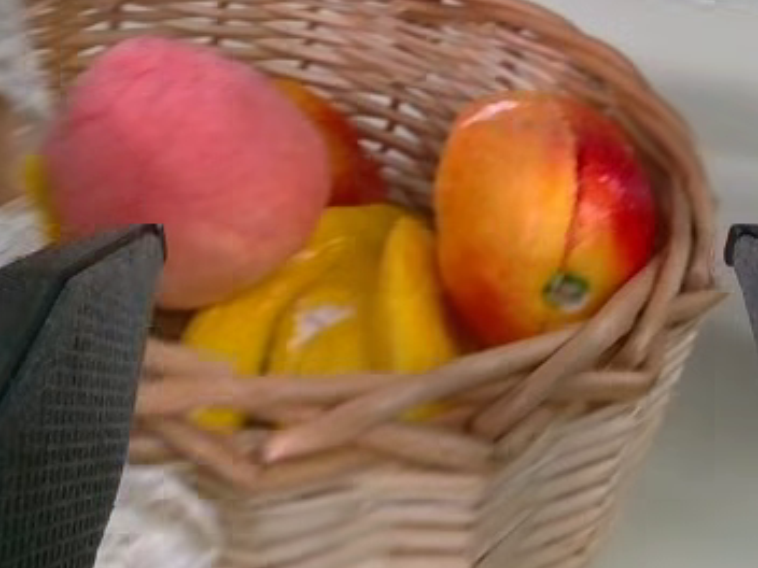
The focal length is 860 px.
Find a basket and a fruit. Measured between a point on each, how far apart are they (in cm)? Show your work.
Basket: pixel (397, 554), depth ≈ 14.2 cm
Fruit: pixel (545, 205), depth ≈ 18.3 cm
Difference in the image plane ≈ 6.7 cm
Depth difference = 18.3 − 14.2 = 4.1 cm
Total distance = √(difference in the image plane² + depth difference²) = √(6.7² + 4.1²) = 7.9 cm
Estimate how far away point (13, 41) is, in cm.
10.7
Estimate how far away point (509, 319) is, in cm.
18.6
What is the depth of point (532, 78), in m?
0.260
